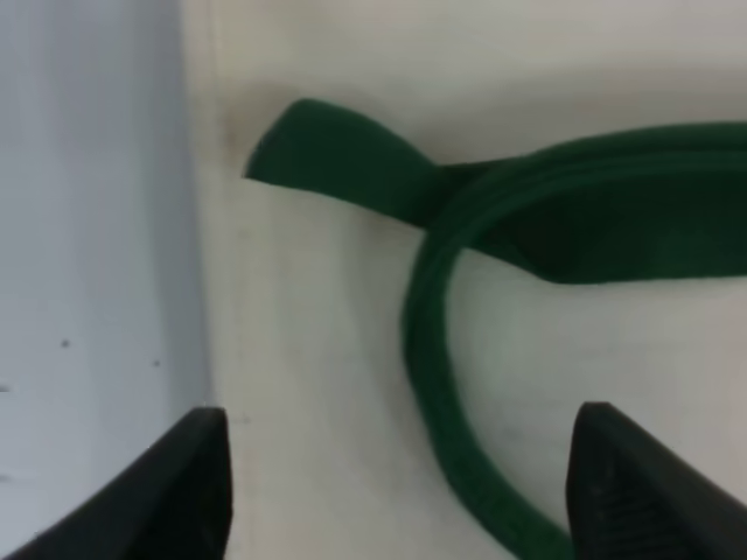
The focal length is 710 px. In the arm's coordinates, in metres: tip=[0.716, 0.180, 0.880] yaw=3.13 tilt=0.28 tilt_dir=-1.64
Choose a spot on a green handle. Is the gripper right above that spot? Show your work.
Green handle: at (427, 323)
Going straight down, the gripper lands at: (382, 324)
Offset right in the picture: about 0.015 m
Offset up in the picture: about 0.001 m
Picture right, in the arm's axes = (cos(yaw), sin(yaw)) = (cos(3.13), sin(3.13)) = (-1.000, 0.012)
Picture up, in the arm's axes = (-sin(yaw), cos(yaw)) = (-0.012, -1.000)
Move = offset right * picture right + offset up * picture up = 0.015 * (-1.000, 0.012) + 0.001 * (-0.012, -1.000) = (-0.015, -0.001) m
Goal = tip + move = (0.716, 0.180) + (-0.015, -0.001) = (0.701, 0.179) m
Length of the move = sqrt((-0.015)^2 + (-0.001)^2) = 0.015 m
Lined up (within 0.02 m)? 0.015 < 0.02, so yes
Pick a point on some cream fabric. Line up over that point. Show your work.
Cream fabric: at (316, 351)
Going straight down, the gripper lands at: (382, 324)
Offset right in the picture: about -0.023 m
Offset up in the picture: about -0.010 m
Picture right, in the arm's axes = (cos(yaw), sin(yaw)) = (cos(3.13), sin(3.13)) = (-1.000, 0.012)
Picture up, in the arm's axes = (-sin(yaw), cos(yaw)) = (-0.012, -1.000)
Move = offset right * picture right + offset up * picture up = -0.023 * (-1.000, 0.012) + (-0.010) * (-0.012, -1.000) = (0.023, 0.010) m
Goal = tip + move = (0.716, 0.180) + (0.023, 0.010) = (0.739, 0.190) m
Length of the move = sqrt(0.023^2 + 0.010^2) = 0.025 m
Lined up before moving (within 0.02 m)? 0.025 >= 0.02, so no
